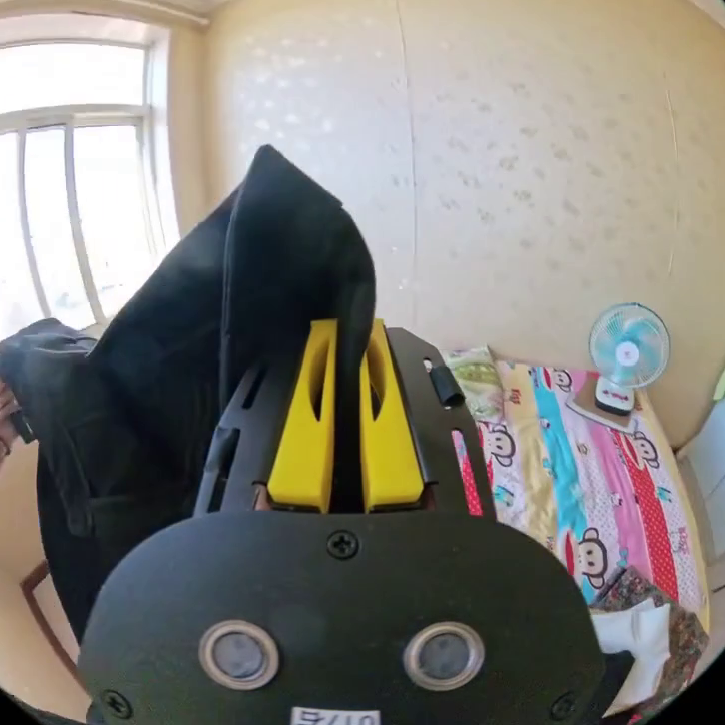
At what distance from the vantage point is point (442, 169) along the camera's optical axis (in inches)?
36.91

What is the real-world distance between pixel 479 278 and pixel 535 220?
1.153 feet

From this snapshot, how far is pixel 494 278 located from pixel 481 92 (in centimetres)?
77.0

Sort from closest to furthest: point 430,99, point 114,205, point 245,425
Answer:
point 245,425, point 430,99, point 114,205

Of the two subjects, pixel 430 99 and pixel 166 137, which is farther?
pixel 166 137

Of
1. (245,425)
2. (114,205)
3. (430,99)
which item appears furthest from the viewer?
(114,205)

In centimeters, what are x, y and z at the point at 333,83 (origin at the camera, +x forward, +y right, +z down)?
(86.0, -10.7, -124.9)

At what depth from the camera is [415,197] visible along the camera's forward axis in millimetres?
1065

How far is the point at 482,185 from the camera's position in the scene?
909 mm

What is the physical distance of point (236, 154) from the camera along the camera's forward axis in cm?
132.2

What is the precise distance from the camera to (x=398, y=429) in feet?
0.25

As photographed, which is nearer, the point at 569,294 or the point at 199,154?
the point at 569,294

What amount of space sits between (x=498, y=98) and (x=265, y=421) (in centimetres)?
125.2

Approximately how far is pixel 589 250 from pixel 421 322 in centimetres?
87.9

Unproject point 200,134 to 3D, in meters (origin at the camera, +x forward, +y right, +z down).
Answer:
(1.296, -1.099, -1.529)

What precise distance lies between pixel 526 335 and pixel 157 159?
7.877ft

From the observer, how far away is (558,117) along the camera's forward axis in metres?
0.61

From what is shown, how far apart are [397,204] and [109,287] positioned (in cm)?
168.1

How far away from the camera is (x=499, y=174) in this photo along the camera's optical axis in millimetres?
851

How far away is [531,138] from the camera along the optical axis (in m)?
0.71

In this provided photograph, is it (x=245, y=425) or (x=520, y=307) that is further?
(x=520, y=307)

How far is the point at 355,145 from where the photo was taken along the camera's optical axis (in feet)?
3.37

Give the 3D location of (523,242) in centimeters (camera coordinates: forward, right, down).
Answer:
(96.7, 66.2, -46.2)
